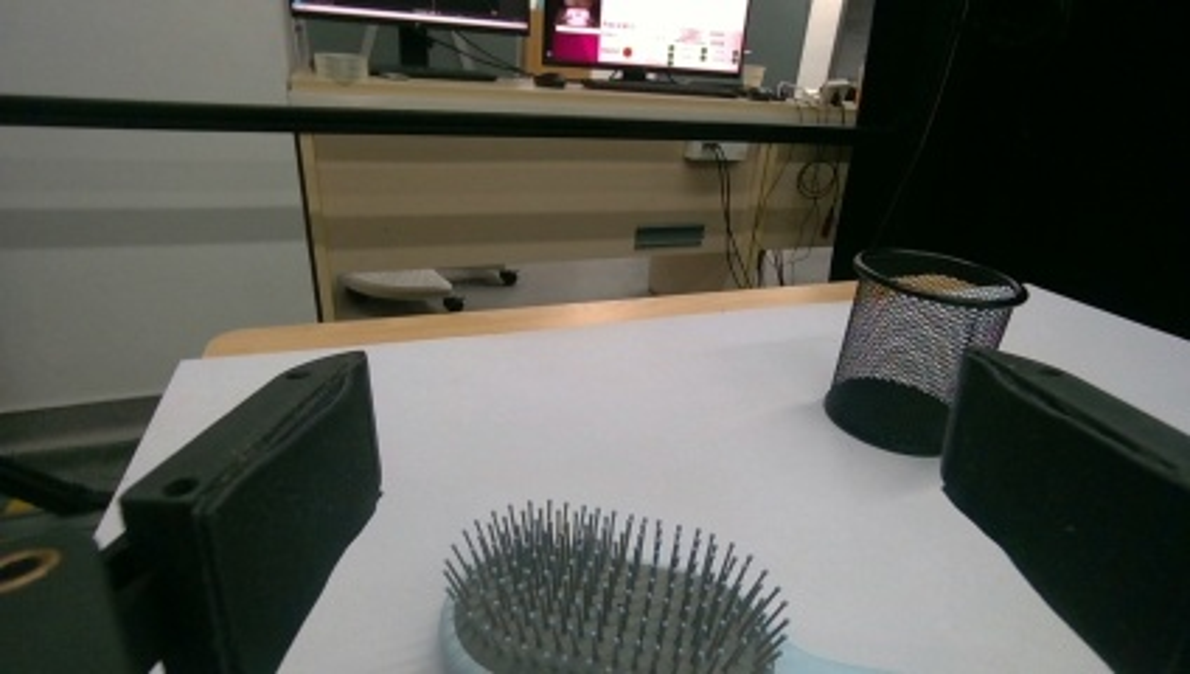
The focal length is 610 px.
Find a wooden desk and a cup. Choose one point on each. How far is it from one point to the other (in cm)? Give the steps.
Wooden desk: at (537, 183), depth: about 148.5 cm
Cup: at (916, 349), depth: about 32.9 cm
Offset across the image: about 49.4 cm
Depth offset = 148.5 - 32.9 = 115.6 cm
Straight-line distance = sqrt(offset across the image^2 + depth offset^2) = sqrt(49.4^2 + 115.6^2) = 125.7 cm
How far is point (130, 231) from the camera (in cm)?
117.7
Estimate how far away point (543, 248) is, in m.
1.573
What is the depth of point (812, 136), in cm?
132.2
